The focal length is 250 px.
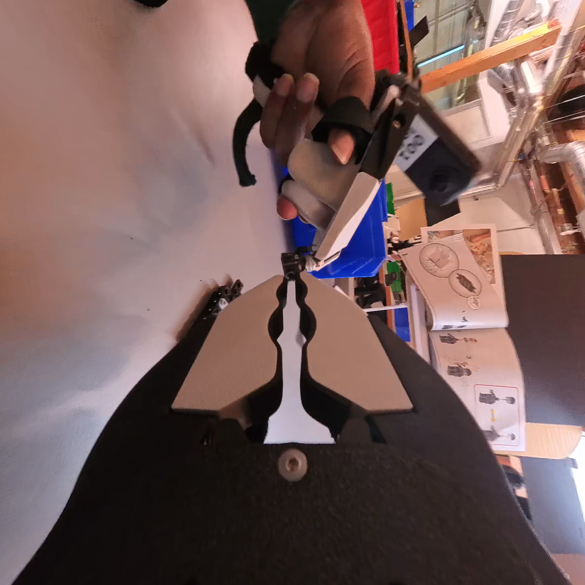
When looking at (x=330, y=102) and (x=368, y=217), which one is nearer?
(x=330, y=102)

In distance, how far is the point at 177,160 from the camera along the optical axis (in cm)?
17.3

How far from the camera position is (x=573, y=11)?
8.161 ft

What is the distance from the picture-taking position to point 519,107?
335.2cm

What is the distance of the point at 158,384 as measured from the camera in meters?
0.070

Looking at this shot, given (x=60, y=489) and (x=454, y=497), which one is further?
(x=60, y=489)

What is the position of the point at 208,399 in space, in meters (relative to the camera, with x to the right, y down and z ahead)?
(-0.022, 0.029, 0.066)

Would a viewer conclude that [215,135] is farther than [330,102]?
Yes

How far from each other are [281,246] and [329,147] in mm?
173

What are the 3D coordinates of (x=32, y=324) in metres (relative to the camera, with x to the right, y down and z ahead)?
(-0.105, 0.013, 0.099)

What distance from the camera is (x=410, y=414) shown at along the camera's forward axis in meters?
0.063

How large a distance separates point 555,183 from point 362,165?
5.306m

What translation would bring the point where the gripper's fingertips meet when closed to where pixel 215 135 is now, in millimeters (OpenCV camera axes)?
(-66, -127, 67)

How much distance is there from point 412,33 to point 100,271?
3.932m

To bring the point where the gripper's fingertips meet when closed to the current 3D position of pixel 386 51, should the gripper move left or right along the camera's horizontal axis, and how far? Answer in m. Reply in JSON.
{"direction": "right", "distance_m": 0.229}

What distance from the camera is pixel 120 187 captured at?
13.5cm

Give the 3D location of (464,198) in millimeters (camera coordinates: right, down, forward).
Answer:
(3271, -1787, 4667)

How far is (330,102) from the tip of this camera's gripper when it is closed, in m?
0.125

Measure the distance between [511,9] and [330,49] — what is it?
5.998m

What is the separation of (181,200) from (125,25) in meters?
0.099

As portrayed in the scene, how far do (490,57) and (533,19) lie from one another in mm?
1136

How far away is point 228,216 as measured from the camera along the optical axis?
218 mm

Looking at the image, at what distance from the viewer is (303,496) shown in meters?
0.045

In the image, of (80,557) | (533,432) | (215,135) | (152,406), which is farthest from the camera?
(533,432)

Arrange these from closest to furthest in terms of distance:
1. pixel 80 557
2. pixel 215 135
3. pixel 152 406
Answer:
pixel 80 557 < pixel 152 406 < pixel 215 135

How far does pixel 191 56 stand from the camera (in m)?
0.193

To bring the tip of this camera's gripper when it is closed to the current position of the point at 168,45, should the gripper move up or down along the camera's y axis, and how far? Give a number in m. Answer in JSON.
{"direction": "up", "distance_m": 0.166}
